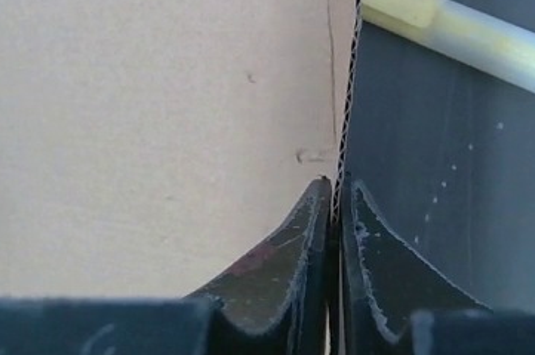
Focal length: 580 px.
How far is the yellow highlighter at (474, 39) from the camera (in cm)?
25.5
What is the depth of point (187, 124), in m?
0.21
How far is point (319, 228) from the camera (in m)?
0.11
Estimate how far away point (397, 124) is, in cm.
27.3
